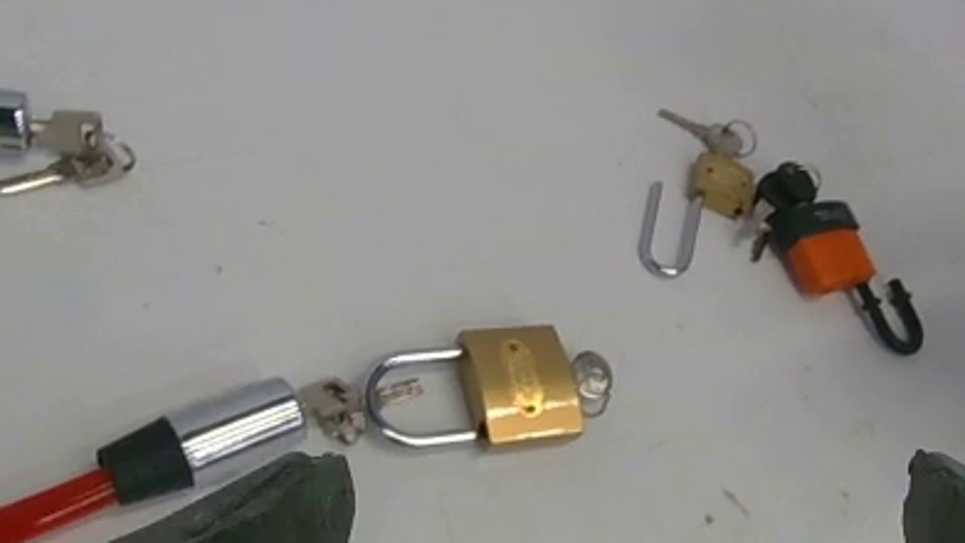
Which way should the end effector shift to line up with the brass padlock at (x=531, y=391), left or right?
Left.
I need the approach-axis distance from the fingertips to the brass padlock at (x=531, y=391).
5.6 inches.
